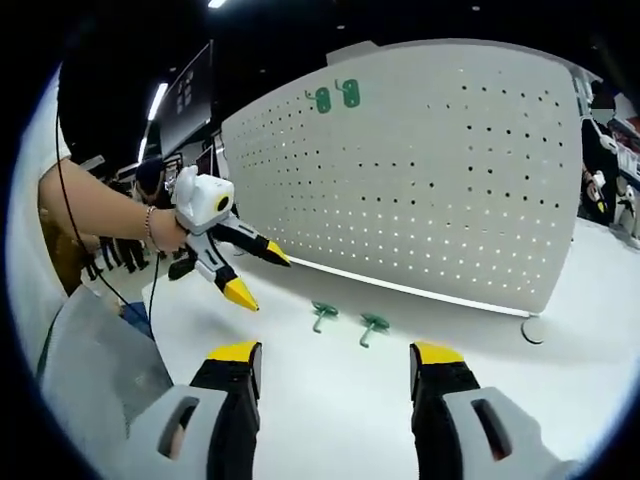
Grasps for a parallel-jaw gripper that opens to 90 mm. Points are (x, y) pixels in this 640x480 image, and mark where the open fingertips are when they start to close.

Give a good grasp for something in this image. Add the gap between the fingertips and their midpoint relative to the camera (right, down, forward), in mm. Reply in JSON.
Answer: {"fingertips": [[368, 353], [381, 311]], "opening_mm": 79, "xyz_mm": [59, 115, 268]}

